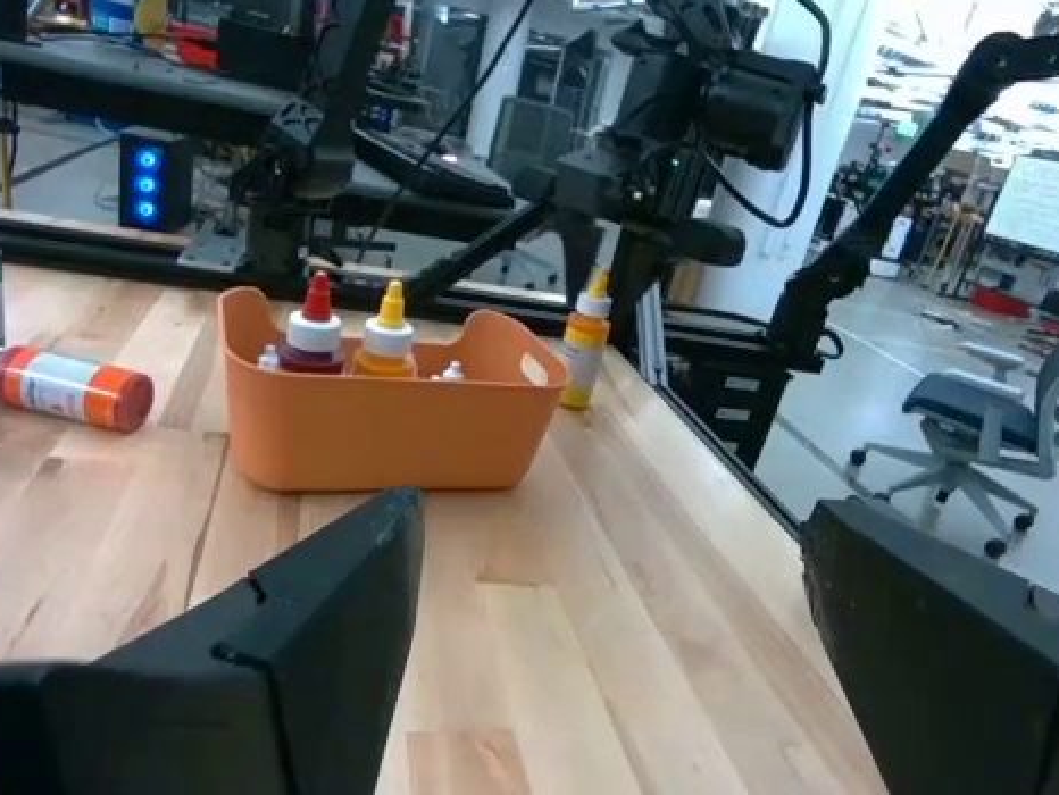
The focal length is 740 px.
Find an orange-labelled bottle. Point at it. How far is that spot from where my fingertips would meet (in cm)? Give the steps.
Where the fingertips would meet: at (622, 521), depth ≈ 11.0 cm
Orange-labelled bottle: at (89, 394), depth ≈ 42.5 cm
Forward = object depth - fingertip depth = 42.5 - 11.0 = 31.5 cm
Right of the fingertips ≈ -28.0 cm
Down from the fingertips ≈ -1.8 cm
Straight-line distance = sqrt(forward^2 + right^2 + down^2) = sqrt(31.5^2 + (-28.0)^2 + (-1.8)^2) = 42.2 cm
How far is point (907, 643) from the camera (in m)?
0.081
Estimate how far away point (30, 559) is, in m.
0.339
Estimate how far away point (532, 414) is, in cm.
45.6
